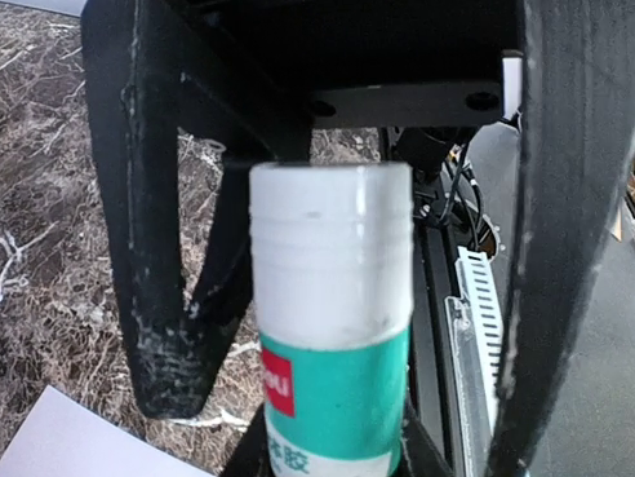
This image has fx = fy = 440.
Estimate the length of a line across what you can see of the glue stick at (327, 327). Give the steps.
True span: about 2.2 cm
Edge pixels: (258, 327), (408, 327)
Span in pixels = 408 - 258 = 150 px
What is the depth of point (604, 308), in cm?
48.5
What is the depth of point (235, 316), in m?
0.091
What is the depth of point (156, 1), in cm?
6.9
